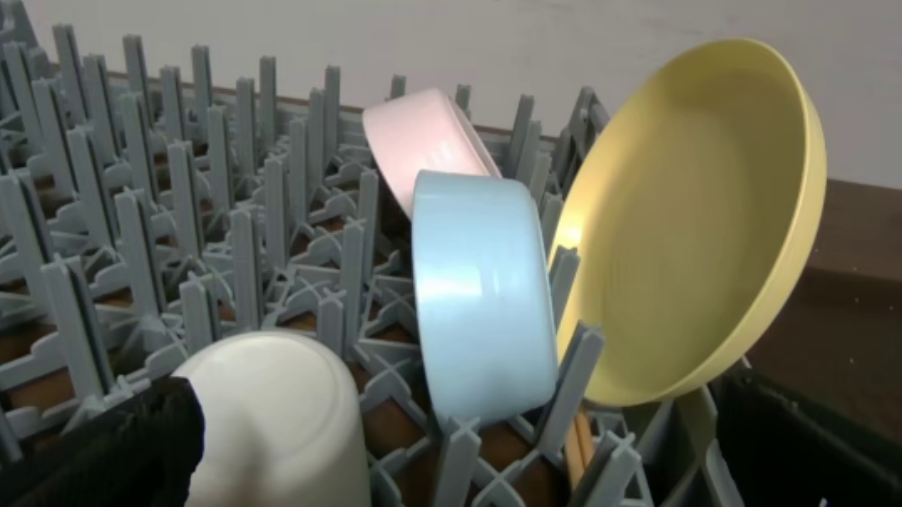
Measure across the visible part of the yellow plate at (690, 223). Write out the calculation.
Real span ≈ 17.1 cm
Edge pixels: (600, 402), (775, 52)
Span in pixels = √((775 - 600)² + (402 - 52)²) = 391 px
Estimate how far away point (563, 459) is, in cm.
26.2
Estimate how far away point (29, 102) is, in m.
0.39
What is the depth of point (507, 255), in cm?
21.3
